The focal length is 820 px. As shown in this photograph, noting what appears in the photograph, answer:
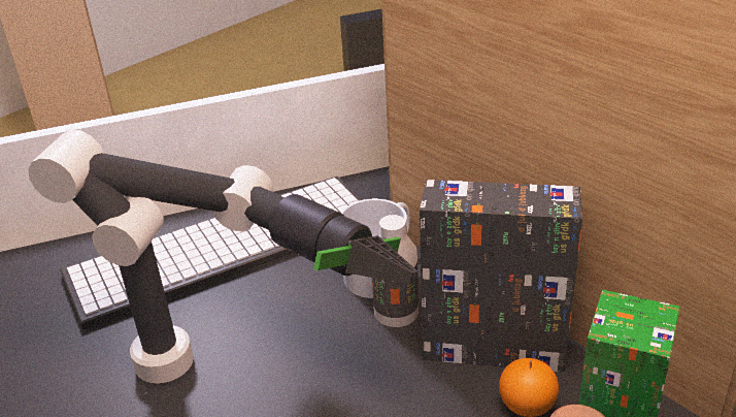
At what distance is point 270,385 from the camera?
941 mm

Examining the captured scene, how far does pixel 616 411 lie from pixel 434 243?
0.800 feet

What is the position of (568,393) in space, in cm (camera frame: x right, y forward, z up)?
(22.1, 90.9, -20.4)

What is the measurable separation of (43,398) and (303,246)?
370mm

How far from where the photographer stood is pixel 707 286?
2.614 feet

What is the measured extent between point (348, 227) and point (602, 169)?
263 millimetres

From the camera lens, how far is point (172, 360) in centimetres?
93.7

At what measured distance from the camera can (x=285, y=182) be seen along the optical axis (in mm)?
1361

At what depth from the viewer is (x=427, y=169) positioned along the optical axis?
105.7 centimetres

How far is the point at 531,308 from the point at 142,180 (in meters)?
0.437

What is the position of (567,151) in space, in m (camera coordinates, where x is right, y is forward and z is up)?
(0.208, 0.862, 0.060)

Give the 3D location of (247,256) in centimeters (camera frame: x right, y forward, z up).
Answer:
(-16.5, 112.1, -6.6)

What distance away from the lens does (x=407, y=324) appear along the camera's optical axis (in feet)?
3.326

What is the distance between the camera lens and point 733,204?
0.739 m

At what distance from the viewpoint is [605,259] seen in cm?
88.4

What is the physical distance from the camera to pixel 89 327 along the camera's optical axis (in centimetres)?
103.9
